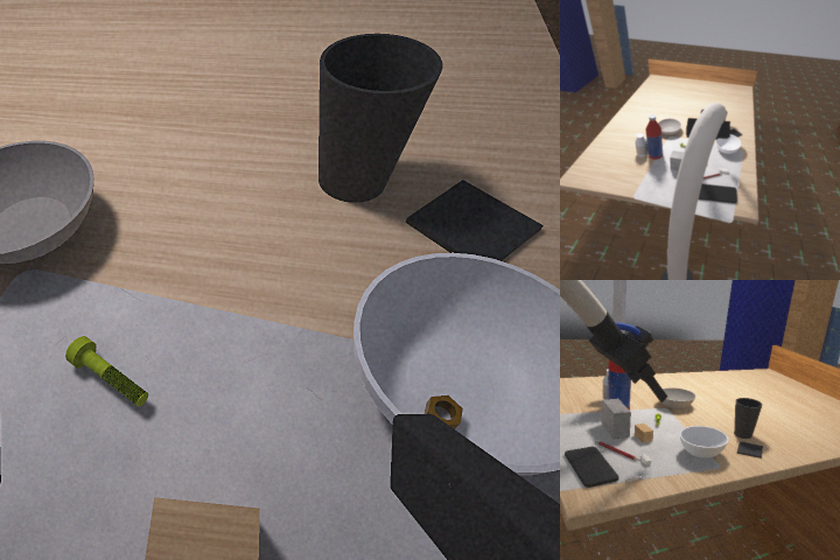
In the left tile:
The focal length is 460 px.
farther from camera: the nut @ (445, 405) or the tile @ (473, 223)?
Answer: The tile is deeper.
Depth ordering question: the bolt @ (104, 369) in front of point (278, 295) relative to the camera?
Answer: Yes.
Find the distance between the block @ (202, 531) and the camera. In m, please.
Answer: About 0.202 m from the camera.
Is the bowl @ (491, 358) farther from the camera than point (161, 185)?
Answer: No.
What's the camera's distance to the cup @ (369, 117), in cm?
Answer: It's about 30.9 cm away.
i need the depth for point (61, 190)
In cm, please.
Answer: The camera is 36.0 cm from point (61, 190).
